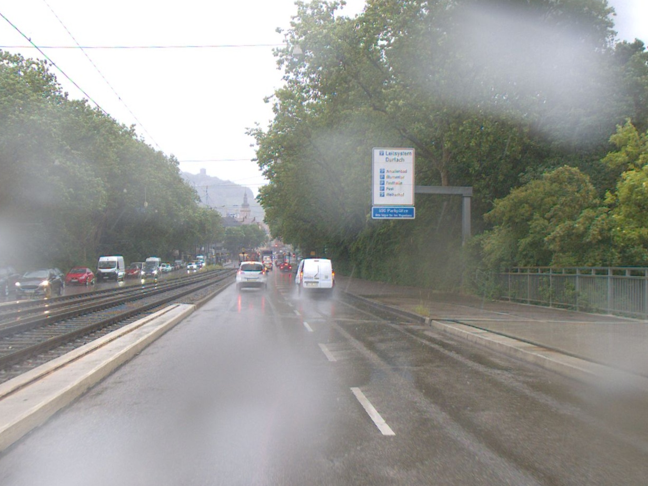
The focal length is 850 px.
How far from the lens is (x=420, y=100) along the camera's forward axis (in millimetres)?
39893

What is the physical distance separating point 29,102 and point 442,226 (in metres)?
31.8

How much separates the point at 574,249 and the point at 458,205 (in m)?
14.8

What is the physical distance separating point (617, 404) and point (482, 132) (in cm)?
2900

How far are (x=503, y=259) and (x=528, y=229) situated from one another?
172 cm

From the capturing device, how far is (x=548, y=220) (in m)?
28.6

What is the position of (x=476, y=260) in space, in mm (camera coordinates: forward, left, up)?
(36703, -6537, -706)

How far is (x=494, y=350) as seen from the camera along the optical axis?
16242mm

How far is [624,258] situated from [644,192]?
76.0 inches

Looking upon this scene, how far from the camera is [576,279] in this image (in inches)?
986

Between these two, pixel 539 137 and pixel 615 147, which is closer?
pixel 615 147

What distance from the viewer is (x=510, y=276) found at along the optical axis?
103 feet

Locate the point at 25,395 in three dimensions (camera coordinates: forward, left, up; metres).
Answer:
(8.58, 3.06, -1.49)

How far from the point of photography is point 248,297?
1896 inches

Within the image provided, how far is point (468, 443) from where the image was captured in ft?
24.3

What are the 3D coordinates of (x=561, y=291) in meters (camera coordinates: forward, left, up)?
(26.08, -7.19, -1.42)

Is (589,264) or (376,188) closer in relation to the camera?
(589,264)

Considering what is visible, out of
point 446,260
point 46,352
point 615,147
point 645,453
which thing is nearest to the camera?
point 645,453

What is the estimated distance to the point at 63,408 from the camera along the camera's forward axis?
8.78 m

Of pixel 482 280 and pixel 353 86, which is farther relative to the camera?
pixel 353 86

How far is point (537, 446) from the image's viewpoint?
738cm

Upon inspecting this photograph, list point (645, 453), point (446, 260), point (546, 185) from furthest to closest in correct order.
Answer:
1. point (446, 260)
2. point (546, 185)
3. point (645, 453)

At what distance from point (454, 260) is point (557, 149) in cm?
685
